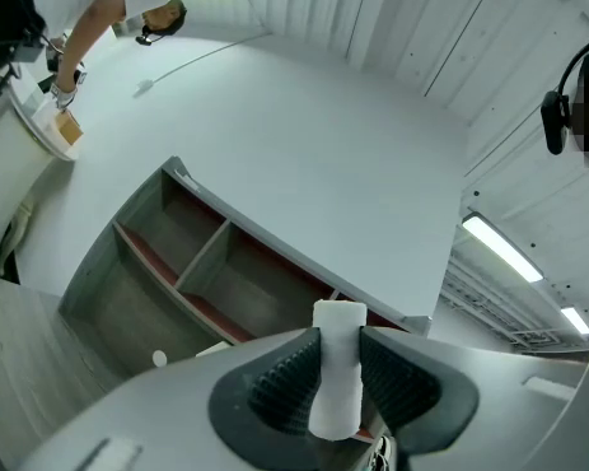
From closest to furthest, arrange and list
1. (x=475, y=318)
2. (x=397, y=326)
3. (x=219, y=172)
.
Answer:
(x=397, y=326), (x=219, y=172), (x=475, y=318)

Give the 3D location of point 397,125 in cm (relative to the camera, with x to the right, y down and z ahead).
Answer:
(54.3, -61.8, 86.5)

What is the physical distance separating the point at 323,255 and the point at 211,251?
0.316 m

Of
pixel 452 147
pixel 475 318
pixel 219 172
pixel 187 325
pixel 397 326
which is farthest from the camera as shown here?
pixel 475 318

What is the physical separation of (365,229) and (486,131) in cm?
146.1

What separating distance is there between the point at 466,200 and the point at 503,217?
41.3 centimetres

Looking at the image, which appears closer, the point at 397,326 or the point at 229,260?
the point at 397,326

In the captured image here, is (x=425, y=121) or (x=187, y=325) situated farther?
(x=425, y=121)

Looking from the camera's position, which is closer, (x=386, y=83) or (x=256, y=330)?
(x=256, y=330)

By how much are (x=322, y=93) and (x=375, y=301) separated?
109.0 centimetres

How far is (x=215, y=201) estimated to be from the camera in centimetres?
63.2

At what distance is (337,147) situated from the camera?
0.767 m

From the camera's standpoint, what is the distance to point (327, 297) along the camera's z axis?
488 millimetres

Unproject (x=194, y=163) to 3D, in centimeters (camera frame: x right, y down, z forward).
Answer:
(-40.0, -27.5, 71.3)

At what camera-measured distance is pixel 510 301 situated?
67.63 inches

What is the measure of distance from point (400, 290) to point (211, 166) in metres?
0.808

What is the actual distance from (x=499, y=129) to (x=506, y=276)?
7.041ft

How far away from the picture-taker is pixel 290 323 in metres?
0.499

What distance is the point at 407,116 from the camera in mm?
915

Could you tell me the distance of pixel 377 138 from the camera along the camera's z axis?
80.7 centimetres

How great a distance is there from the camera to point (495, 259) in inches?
62.50

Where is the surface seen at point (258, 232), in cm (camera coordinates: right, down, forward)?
(-10.8, -1.0, 59.1)

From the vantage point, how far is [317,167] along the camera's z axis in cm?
71.8
